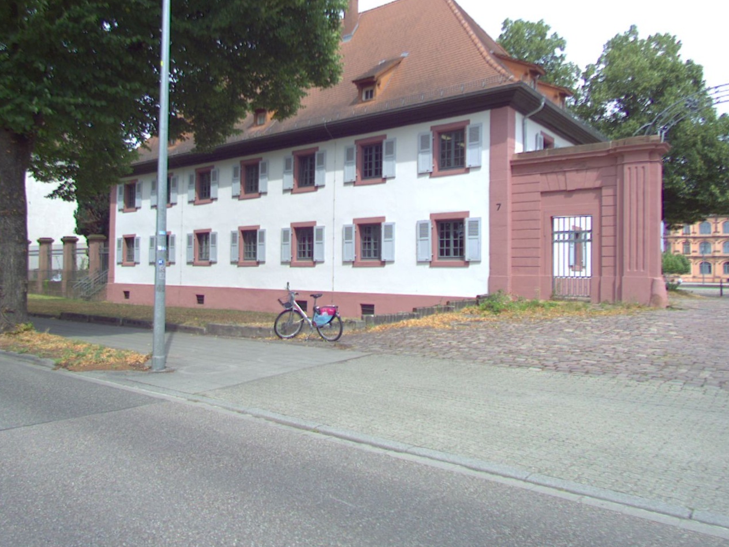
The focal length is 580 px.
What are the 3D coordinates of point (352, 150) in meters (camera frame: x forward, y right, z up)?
(21.57, -0.48, 4.50)

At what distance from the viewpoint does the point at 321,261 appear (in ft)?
73.4

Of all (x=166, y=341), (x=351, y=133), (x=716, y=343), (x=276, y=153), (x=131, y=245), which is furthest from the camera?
(x=131, y=245)

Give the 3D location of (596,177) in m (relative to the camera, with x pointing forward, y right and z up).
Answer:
(17.08, 6.52, 2.67)

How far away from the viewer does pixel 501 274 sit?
18282 millimetres

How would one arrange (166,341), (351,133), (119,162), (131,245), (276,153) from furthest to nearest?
(131,245)
(276,153)
(351,133)
(119,162)
(166,341)

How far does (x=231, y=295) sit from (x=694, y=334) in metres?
18.3

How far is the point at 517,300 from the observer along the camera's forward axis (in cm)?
1813

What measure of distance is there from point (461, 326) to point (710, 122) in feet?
82.5

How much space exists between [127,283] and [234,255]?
8.93 metres

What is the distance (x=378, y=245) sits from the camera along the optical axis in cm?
2311

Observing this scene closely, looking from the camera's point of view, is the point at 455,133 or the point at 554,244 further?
the point at 455,133

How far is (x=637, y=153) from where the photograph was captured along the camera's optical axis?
16271 millimetres

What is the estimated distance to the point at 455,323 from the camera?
13.8m

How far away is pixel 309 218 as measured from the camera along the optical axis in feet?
74.8

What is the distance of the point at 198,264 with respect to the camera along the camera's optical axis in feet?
88.0

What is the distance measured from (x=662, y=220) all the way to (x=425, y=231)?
22.3 feet

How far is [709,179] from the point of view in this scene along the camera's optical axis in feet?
100

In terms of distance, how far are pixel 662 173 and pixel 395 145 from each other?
8.23m

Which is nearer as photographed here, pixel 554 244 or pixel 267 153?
pixel 554 244

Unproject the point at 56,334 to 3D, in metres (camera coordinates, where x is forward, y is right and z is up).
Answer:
(12.55, -7.03, -1.38)

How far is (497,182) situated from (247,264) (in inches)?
455
